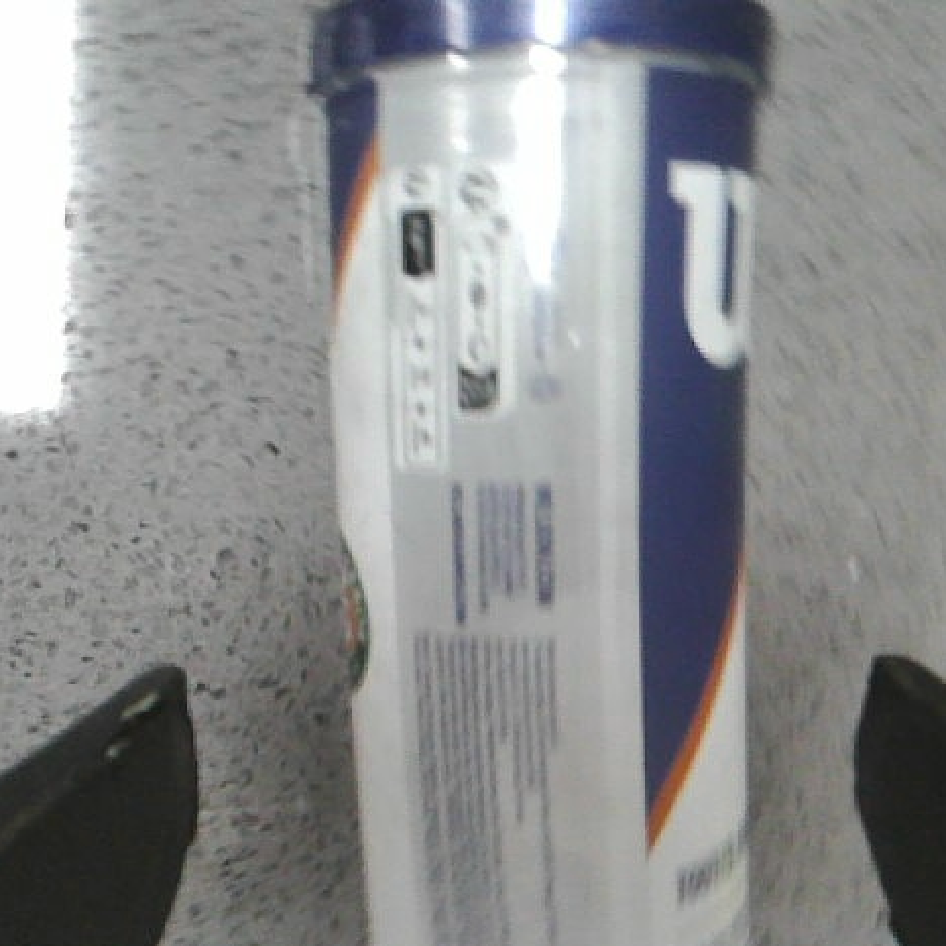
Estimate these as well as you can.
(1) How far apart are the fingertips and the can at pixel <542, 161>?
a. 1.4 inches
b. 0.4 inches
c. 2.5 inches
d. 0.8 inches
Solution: c.
